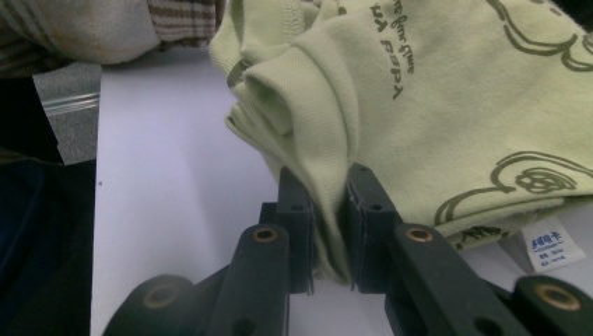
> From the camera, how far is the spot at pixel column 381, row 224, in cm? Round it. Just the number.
8
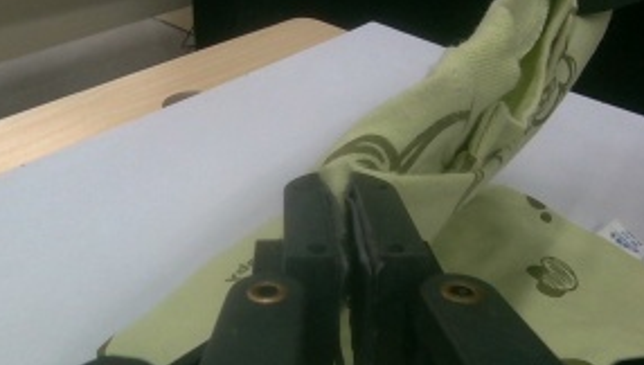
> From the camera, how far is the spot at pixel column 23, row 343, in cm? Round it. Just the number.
21
